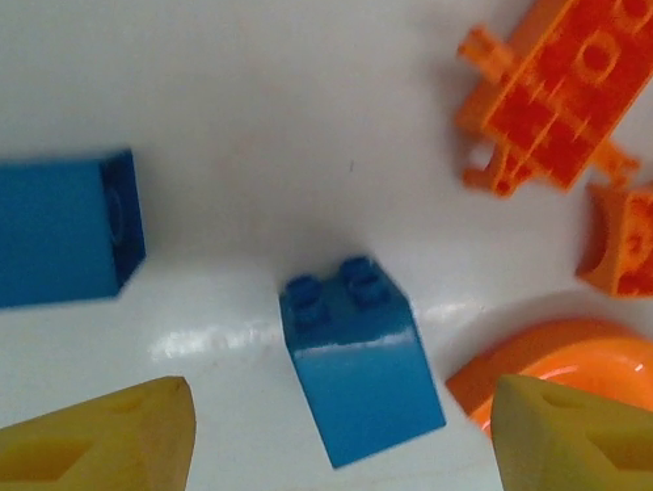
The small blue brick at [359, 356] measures 0.031 m across.
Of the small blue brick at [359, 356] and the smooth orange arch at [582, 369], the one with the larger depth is the smooth orange arch.
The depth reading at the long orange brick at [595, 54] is 0.131 m.
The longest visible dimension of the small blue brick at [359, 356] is 0.049 m.
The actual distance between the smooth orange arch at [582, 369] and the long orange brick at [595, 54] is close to 0.093 m.
